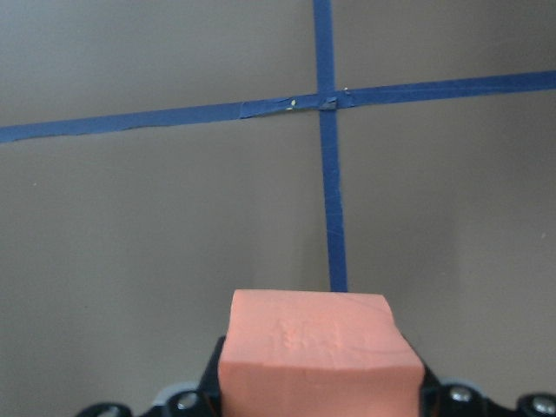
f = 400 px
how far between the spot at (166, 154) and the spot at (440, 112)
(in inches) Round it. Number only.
6
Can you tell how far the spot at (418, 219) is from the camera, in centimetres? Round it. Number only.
23
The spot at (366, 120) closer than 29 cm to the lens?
yes
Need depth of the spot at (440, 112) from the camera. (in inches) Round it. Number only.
9
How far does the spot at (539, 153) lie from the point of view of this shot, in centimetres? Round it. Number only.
22
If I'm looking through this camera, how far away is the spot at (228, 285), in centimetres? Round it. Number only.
24
